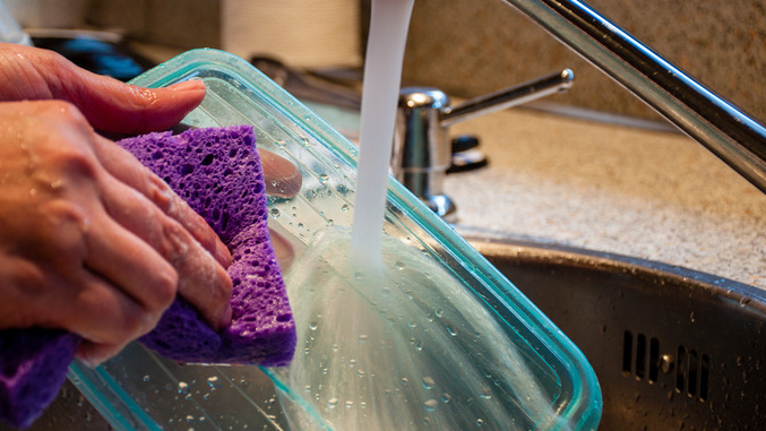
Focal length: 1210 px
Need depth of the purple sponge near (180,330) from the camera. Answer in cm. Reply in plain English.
The distance from the camera to the purple sponge near (180,330) is 48 cm.
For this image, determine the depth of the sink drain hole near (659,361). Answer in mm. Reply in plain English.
From where the picture was taken, the sink drain hole near (659,361) is about 716 mm away.
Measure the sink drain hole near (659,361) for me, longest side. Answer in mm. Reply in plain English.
Measured end to end, the sink drain hole near (659,361) is approximately 54 mm.
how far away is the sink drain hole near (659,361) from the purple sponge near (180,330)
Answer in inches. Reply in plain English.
The 3D distance between the purple sponge near (180,330) and the sink drain hole near (659,361) comes to 14 in.
